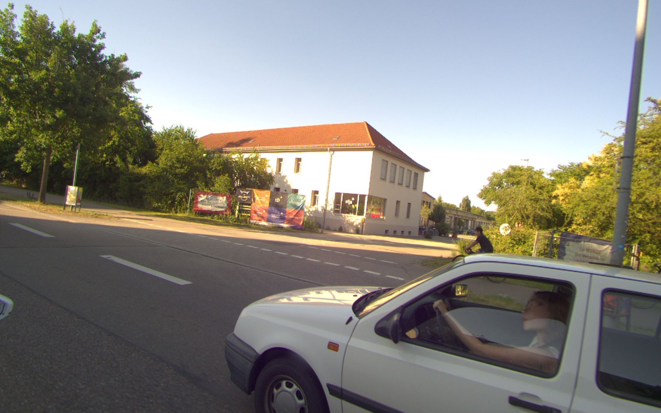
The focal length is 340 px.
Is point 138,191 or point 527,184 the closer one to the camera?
point 527,184

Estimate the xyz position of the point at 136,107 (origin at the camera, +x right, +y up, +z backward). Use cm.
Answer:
(-1970, 1053, -3431)

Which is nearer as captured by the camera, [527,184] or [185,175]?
[527,184]

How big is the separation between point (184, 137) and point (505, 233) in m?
26.0

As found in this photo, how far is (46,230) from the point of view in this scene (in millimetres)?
10522

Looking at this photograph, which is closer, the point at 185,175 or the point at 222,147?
the point at 185,175

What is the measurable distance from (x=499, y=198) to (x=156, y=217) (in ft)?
75.2

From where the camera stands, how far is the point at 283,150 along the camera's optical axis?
39.9m

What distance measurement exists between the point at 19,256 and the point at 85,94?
47.1 feet

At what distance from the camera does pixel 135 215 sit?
20711mm

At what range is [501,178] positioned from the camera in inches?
998

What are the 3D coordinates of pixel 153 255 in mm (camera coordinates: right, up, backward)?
(-4485, -974, -8553)

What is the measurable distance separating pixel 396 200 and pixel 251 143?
2266 cm

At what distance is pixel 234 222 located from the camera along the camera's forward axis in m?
25.2

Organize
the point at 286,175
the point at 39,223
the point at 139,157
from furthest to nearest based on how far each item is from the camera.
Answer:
the point at 286,175 → the point at 139,157 → the point at 39,223

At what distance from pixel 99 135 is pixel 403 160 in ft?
92.2

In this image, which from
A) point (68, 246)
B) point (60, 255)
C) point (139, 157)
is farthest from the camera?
point (139, 157)

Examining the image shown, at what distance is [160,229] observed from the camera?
14765 millimetres

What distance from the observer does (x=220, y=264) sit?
28.3 ft

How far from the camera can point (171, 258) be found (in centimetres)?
845

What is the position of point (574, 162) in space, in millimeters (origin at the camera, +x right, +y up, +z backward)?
(17903, 3767, -25074)

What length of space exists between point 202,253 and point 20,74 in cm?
1481

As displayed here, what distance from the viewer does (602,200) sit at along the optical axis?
1248 centimetres
